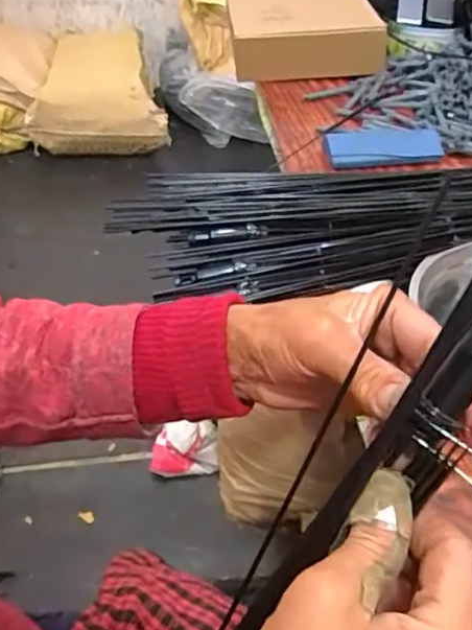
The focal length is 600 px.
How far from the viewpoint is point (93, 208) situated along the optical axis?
2.375 m

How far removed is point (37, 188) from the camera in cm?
239.4

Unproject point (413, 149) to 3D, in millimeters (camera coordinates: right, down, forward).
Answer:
(248, -232, 799)

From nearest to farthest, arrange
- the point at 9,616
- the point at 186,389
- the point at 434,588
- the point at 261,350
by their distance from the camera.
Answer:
the point at 434,588
the point at 261,350
the point at 186,389
the point at 9,616

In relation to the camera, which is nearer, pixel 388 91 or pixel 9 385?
pixel 9 385

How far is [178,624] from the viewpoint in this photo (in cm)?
52.6

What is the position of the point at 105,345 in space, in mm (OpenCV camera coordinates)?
(-73, 15, 356)

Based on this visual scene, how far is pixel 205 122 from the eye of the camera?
8.235 ft

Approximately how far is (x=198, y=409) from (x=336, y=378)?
96mm

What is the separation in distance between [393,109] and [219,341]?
2.446ft

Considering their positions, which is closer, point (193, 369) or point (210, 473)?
point (193, 369)

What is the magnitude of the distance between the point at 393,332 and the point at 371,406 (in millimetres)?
46

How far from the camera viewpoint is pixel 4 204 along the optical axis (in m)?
2.424

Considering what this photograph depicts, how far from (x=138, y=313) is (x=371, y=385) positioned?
15.3 centimetres

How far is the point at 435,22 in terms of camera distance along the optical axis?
106.1cm

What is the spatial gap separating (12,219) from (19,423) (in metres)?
2.231

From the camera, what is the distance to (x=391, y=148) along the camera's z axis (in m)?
0.810

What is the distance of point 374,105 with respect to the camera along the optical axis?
957 millimetres

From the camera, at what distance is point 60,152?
2335mm

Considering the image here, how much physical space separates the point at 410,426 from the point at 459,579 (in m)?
0.057

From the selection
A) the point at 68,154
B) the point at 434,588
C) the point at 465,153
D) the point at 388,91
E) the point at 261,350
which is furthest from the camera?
the point at 68,154

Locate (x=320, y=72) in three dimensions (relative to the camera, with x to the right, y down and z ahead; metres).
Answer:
(0.154, -0.441, 1.041)
